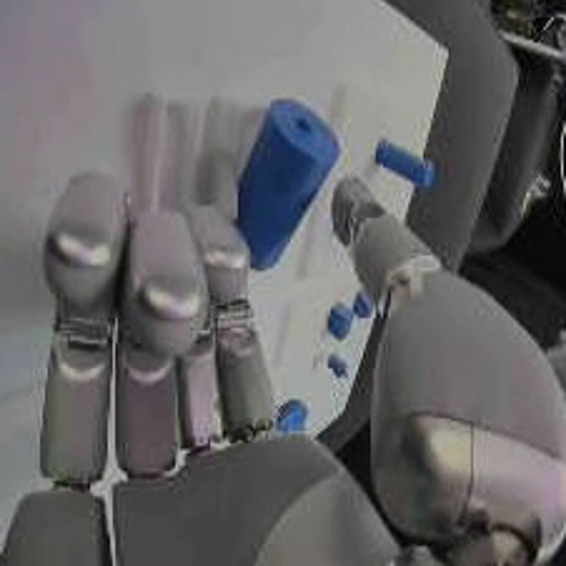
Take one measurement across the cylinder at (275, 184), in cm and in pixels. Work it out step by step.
True span ≈ 3.2 cm
Edges: (244, 169), (312, 203)
Span in the image = √((312 - 244)² + (203 - 169)²) = 76 px
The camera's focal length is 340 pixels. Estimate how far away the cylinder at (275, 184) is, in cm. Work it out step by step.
Distance from the camera = focal length · true span / span in the image = 340 · 3.2 / 76 = 14.3 cm
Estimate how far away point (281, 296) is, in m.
0.23
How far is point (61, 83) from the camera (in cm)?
9.7
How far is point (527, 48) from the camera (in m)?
0.92
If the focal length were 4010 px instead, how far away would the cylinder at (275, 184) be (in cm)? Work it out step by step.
Distance from the camera = focal length · true span / span in the image = 4010 · 3.2 / 76 = 168.8 cm
